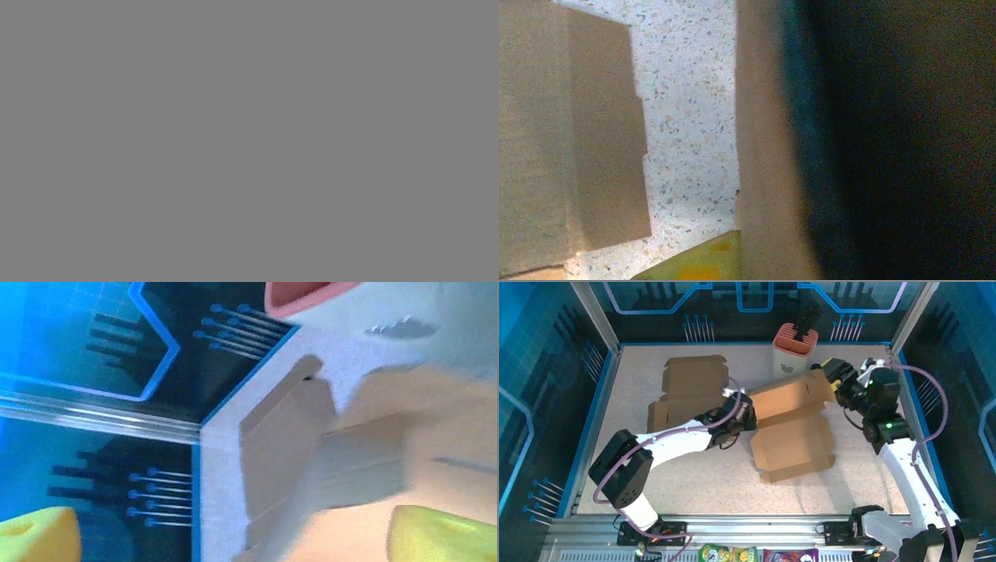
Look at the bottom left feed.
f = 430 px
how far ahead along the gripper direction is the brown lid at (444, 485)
77 mm
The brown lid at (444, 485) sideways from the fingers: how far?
94 mm right
